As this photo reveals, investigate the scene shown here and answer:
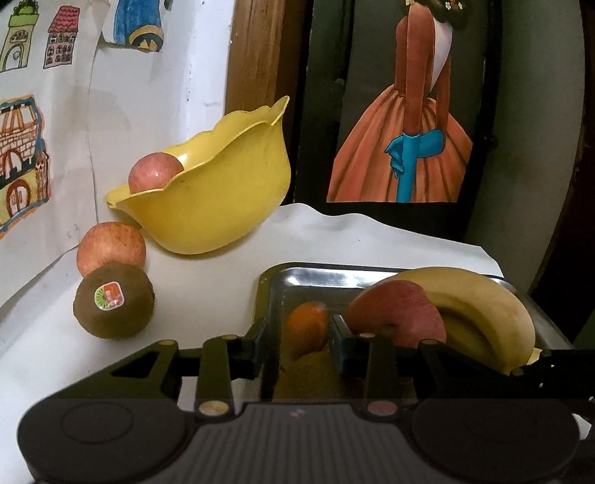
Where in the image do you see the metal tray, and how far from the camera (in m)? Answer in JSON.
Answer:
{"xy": [295, 275], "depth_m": 0.271}

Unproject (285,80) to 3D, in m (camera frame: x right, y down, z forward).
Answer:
(-0.021, -0.292, 0.460)

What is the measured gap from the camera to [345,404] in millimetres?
59

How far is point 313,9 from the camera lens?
49.5 centimetres

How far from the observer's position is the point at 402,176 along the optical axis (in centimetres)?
82.0

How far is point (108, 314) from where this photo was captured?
0.16 meters

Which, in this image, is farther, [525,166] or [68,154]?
[525,166]

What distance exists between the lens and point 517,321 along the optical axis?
0.14 meters

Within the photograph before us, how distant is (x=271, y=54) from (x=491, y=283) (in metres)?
0.41

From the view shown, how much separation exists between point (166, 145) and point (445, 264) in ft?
1.41

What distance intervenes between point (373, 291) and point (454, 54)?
36.97 inches

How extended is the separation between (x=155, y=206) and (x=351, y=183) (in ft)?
2.04

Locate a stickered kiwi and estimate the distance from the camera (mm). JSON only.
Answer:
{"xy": [114, 306], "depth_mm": 159}

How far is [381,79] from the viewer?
64.1 cm

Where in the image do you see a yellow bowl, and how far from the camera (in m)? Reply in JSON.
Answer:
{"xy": [219, 211], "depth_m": 0.237}

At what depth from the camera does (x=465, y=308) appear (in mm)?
176

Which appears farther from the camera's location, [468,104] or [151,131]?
[468,104]

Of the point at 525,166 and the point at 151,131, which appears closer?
the point at 151,131

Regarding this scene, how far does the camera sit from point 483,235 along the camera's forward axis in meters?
1.22

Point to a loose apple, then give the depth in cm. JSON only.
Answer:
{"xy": [111, 246], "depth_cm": 19.9}

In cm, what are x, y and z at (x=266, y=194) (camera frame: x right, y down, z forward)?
(-2.8, -4.4, 26.2)
